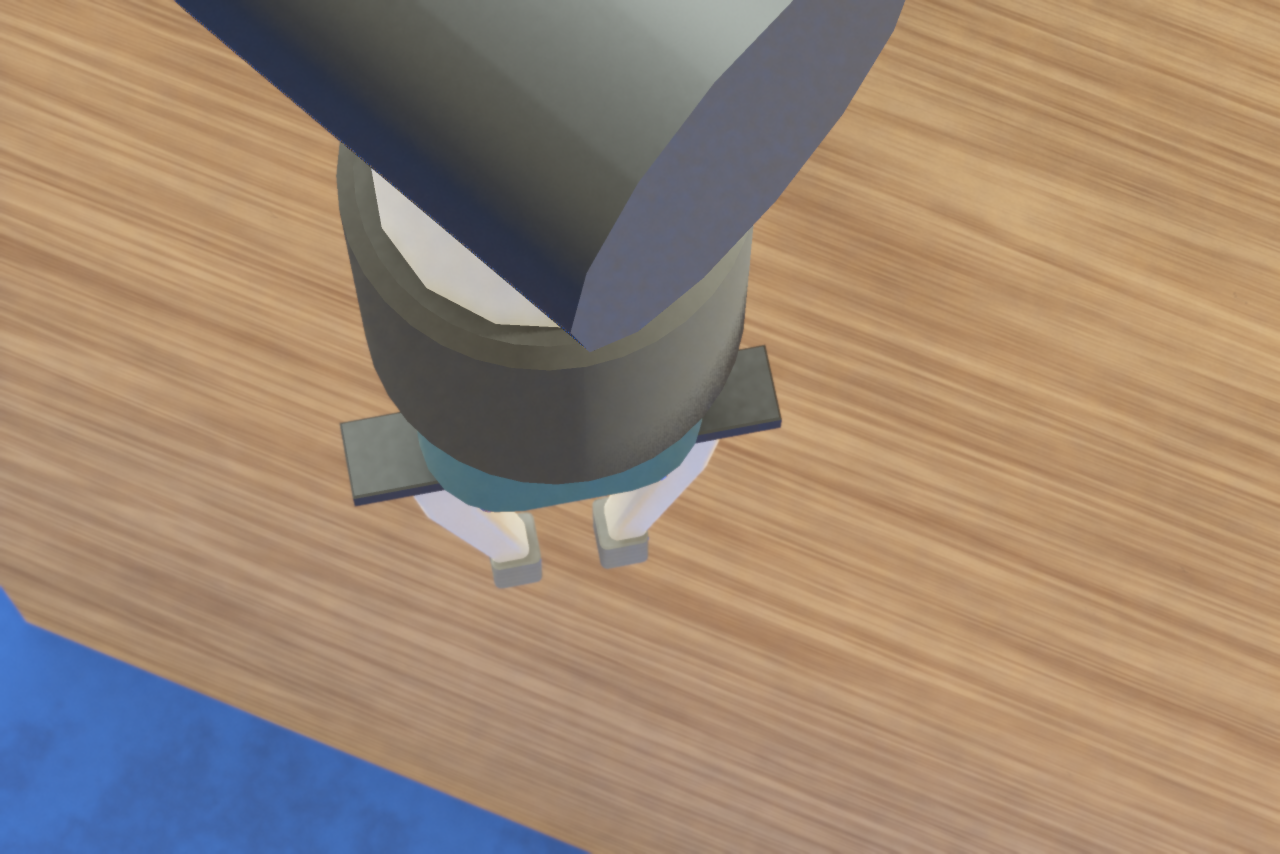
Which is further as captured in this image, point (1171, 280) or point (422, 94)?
point (1171, 280)

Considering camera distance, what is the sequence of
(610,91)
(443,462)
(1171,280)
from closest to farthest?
(610,91) < (443,462) < (1171,280)

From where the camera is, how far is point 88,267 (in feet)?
3.563

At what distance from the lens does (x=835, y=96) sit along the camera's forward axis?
50.8 centimetres

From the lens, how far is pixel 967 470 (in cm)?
92.1

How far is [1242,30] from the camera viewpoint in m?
0.623

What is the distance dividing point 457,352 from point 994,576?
471mm

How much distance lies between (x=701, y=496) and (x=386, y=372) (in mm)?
453

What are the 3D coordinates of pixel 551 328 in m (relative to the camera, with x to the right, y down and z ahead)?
(-0.014, -0.016, 0.552)

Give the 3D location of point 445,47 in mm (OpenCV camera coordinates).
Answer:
(-26, -51, 462)

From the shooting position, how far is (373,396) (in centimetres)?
109.2

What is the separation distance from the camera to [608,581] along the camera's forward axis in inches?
46.96

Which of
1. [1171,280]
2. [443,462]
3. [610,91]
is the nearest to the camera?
[610,91]

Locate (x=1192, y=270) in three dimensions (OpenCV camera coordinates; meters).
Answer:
(0.119, -0.034, 0.734)

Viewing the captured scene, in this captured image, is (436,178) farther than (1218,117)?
No

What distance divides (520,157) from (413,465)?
0.736 feet

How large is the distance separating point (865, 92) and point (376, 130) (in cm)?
25.5

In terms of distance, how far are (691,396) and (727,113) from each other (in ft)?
0.444

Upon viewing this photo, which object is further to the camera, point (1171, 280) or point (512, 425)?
point (1171, 280)

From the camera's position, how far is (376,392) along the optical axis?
1.086 m

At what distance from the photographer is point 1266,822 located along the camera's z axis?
3.731 feet

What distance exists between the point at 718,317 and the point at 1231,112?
0.450 feet

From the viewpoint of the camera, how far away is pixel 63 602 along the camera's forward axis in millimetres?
1668
